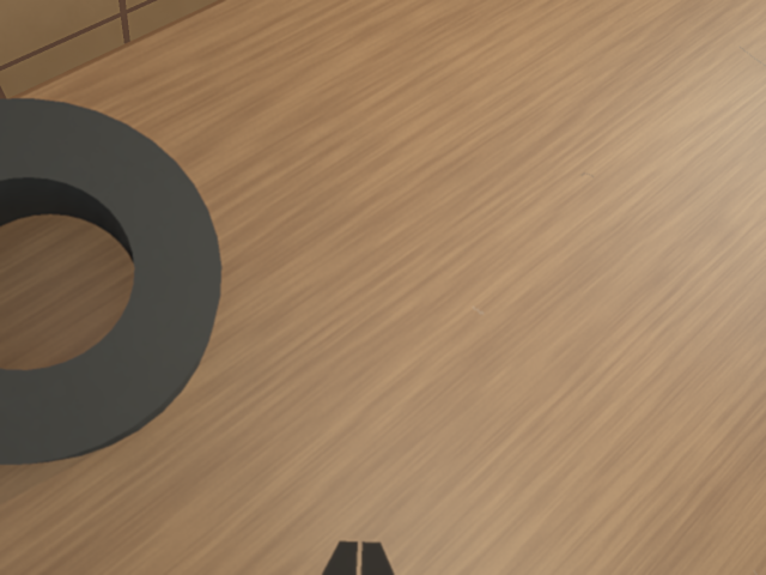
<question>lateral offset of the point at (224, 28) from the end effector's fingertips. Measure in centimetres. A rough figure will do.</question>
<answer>I'd say 3 centimetres to the left.</answer>
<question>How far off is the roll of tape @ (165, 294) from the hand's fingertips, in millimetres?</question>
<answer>Approximately 57 millimetres.</answer>
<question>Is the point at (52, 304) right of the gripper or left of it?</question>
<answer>It's left for the point at (52, 304).</answer>
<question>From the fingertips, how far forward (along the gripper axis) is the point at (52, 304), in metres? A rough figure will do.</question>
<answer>The point at (52, 304): 0.02 metres.</answer>
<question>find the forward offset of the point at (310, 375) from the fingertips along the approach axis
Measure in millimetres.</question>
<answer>28 millimetres forward.</answer>
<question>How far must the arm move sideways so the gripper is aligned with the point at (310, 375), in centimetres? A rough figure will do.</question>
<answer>About 1 centimetre to the left, I think.</answer>
